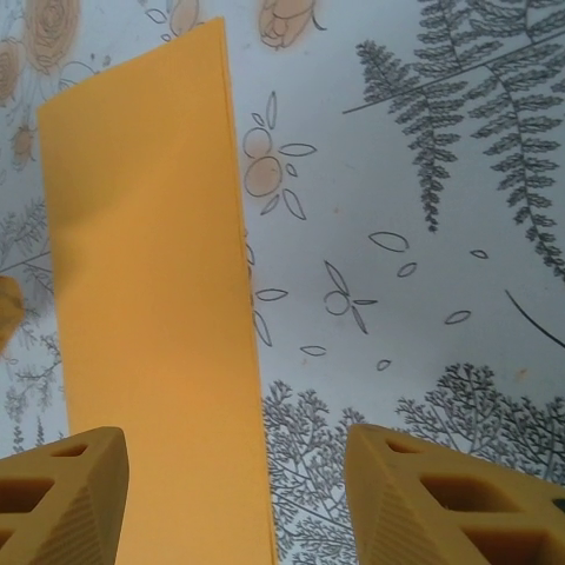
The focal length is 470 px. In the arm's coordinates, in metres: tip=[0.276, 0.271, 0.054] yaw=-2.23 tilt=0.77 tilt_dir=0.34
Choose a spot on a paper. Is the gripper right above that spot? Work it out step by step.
Paper: pixel (157, 306)
Going straight down, the gripper lands at: (331, 399)
Gap right in the image ≈ -0.066 m
Gap up in the image ≈ 0.020 m
Image right, in the arm's axes = (cos(yaw), sin(yaw)) = (cos(-2.23), sin(-2.23)) = (-0.612, -0.790)
Image up, in the arm's axes = (-sin(yaw), cos(yaw)) = (0.790, -0.612)
Move = gap right × image right + gap up × image up = -0.066 × (-0.612, -0.790) + 0.020 × (0.790, -0.612) = (0.056, 0.040) m
Goal = tip + move = (0.276, 0.271) + (0.056, 0.040) = (0.332, 0.311) m
Length of the move = √(0.056² + 0.040²) = 0.069 m
Lined up (within 0.02 m)? 0.069 ≥ 0.02, so no
